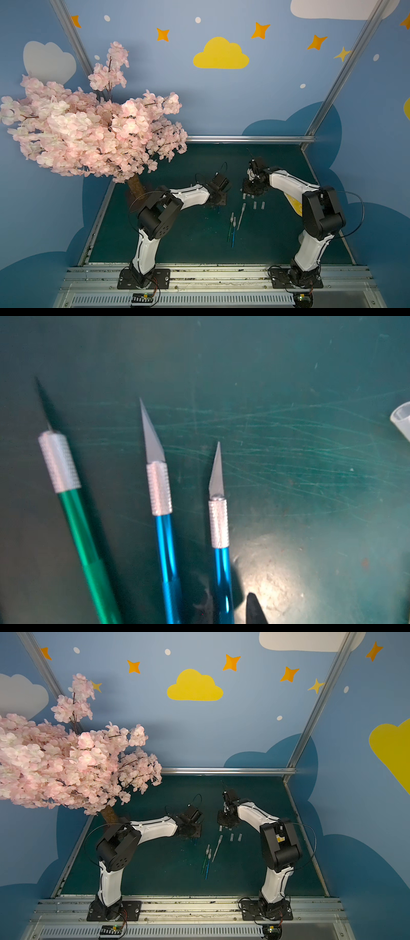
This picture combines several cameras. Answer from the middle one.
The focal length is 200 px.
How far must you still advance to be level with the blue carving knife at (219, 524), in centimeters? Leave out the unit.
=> 1.0
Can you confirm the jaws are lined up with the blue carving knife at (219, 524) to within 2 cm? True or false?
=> False.
